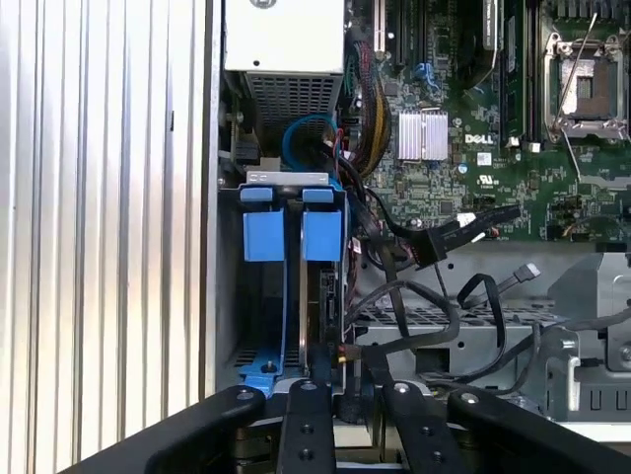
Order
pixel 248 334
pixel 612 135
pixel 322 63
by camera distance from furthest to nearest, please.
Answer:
1. pixel 612 135
2. pixel 248 334
3. pixel 322 63

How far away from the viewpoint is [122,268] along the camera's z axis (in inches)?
14.08

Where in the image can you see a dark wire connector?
(345, 354)

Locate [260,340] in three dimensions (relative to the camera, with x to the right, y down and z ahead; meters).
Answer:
(-0.043, 0.077, 0.304)

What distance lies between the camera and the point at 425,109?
343 millimetres

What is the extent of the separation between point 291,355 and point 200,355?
0.06 metres

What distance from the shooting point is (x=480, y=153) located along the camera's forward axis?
351 mm

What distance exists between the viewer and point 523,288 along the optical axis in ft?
1.19

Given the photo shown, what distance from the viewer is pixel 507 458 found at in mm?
92

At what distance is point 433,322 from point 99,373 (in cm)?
30.3

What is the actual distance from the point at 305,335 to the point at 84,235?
25.6cm

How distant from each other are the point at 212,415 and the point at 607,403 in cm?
29.8

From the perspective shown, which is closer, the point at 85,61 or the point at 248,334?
the point at 248,334

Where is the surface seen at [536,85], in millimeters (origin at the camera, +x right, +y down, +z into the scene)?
(195, -138, 341)

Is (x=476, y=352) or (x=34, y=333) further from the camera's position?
(x=34, y=333)

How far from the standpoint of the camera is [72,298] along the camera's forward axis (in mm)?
355

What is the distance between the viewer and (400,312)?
26.2 centimetres

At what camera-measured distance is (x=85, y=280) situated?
35.6 centimetres
